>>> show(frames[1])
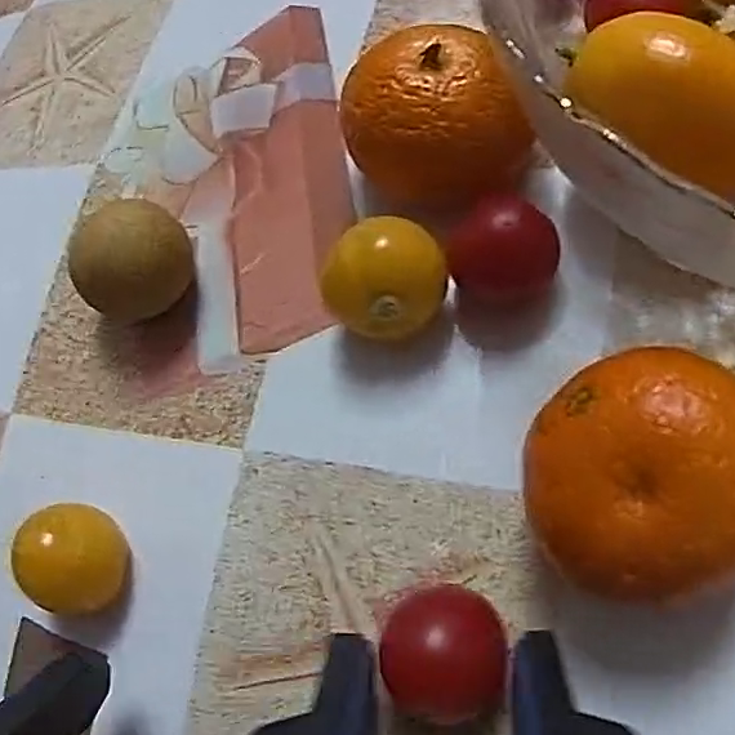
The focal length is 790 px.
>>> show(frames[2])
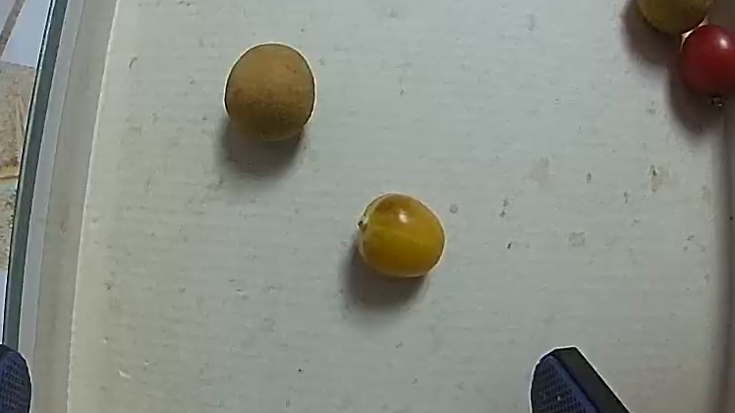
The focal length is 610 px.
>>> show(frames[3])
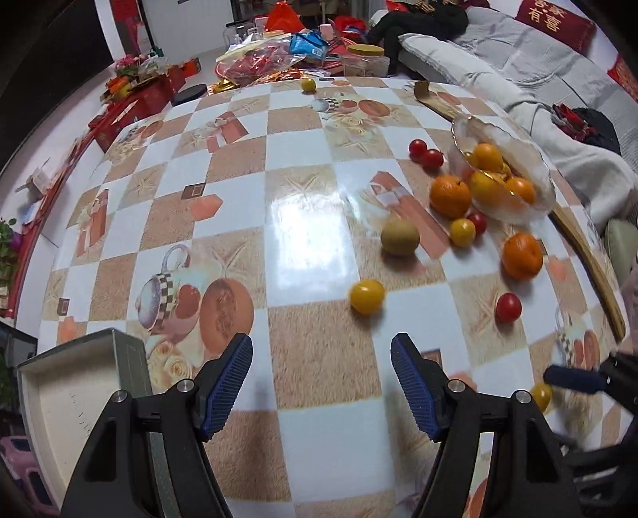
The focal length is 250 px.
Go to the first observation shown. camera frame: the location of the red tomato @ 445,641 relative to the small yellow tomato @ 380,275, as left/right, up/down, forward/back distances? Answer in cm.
Right: 1 cm, down: 6 cm and back: 2 cm

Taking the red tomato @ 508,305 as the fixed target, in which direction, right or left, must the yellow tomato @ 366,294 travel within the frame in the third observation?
Right

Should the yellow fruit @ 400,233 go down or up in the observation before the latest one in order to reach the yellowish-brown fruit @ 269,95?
Up

